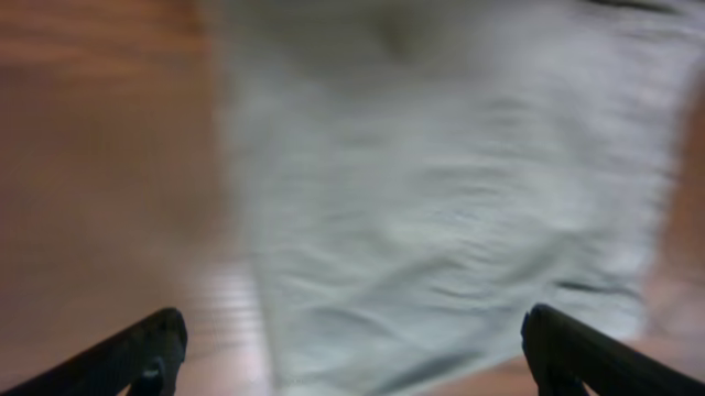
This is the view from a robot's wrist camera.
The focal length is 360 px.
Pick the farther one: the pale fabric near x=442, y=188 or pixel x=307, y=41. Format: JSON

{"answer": "pale fabric near x=442, y=188"}

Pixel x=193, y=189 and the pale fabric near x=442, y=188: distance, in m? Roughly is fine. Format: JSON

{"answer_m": 0.16}

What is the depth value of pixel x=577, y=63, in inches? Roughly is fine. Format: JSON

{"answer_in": 9}

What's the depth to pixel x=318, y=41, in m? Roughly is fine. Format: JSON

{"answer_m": 0.21}

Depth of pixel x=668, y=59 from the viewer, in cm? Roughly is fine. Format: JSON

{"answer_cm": 24}

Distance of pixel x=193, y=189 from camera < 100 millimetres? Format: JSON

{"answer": false}

